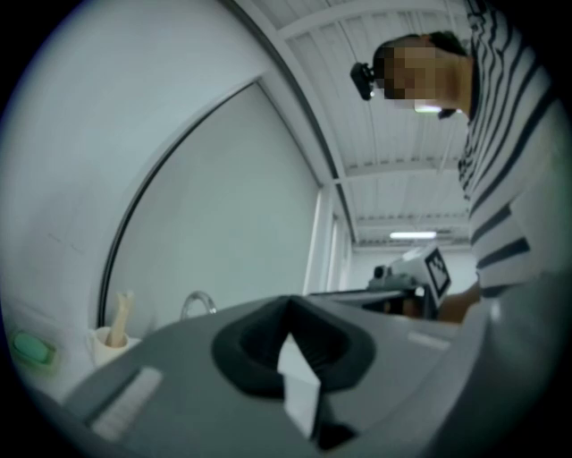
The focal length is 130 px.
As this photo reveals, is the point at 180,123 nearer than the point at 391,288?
No

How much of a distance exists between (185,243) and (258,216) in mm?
472

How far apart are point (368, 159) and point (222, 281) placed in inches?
88.26

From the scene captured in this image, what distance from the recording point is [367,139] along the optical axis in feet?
4.563

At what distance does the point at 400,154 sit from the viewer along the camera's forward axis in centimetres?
139.2

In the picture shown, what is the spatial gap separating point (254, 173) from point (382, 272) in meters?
0.853

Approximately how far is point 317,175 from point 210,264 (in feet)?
5.712

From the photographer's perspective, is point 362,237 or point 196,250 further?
point 362,237

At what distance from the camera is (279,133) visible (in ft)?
3.549

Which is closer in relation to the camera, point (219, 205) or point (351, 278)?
point (219, 205)

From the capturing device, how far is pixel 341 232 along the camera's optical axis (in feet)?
8.336

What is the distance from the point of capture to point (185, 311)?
0.269 meters

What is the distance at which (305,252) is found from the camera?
145.3 centimetres

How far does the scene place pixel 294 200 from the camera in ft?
4.191

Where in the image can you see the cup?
[108,343]

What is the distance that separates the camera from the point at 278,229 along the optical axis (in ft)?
3.409

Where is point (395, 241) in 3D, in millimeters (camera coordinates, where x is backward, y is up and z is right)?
(-3619, -409, 3464)

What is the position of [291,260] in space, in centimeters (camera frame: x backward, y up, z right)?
(-119.4, -28.5, 4.4)

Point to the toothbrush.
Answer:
(119, 315)
